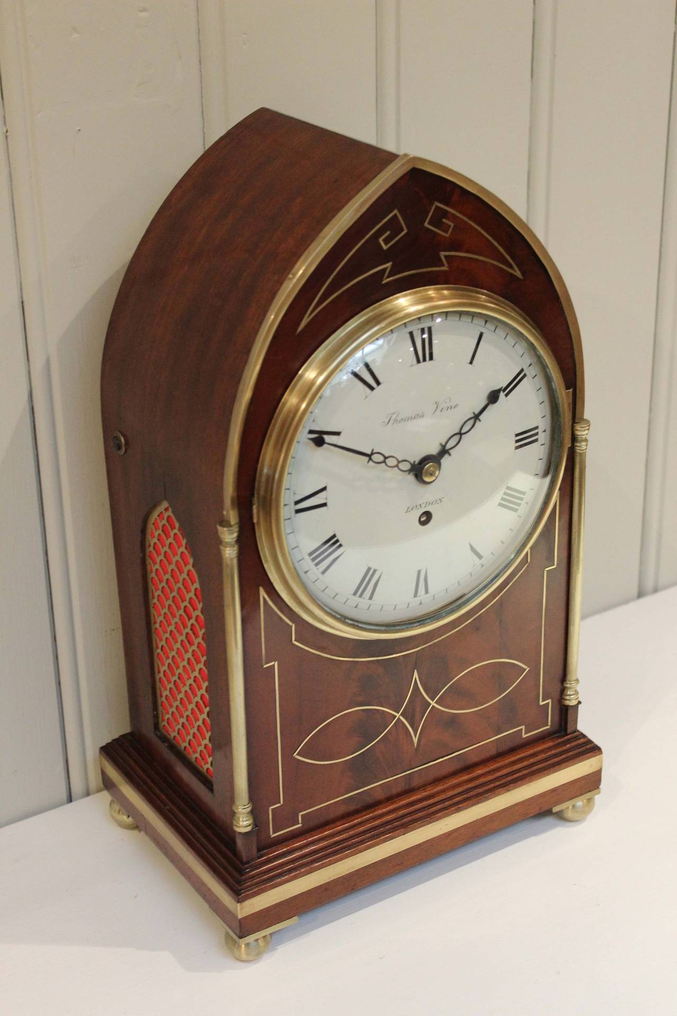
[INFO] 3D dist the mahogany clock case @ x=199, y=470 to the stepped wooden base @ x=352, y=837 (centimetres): 22.9
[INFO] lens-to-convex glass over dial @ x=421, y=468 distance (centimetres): 93.1
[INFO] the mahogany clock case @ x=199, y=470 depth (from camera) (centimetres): 90.6
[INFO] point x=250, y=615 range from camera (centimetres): 91.6
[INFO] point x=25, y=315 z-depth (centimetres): 99.1
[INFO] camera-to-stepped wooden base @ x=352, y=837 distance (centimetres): 98.7
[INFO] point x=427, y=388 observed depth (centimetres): 91.9
